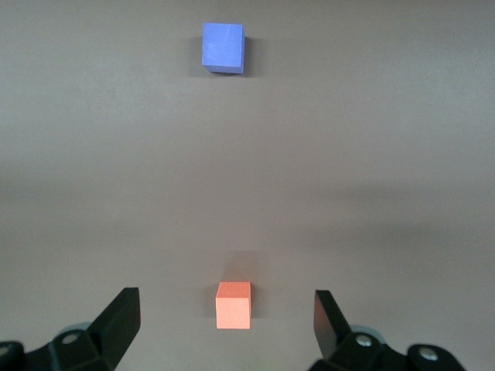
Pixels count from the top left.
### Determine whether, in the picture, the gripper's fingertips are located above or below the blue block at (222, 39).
below

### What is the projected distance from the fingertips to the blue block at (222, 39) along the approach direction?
31.2 cm

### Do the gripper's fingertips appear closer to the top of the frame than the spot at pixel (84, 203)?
no

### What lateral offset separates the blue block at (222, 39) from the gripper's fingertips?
2.7 cm to the left

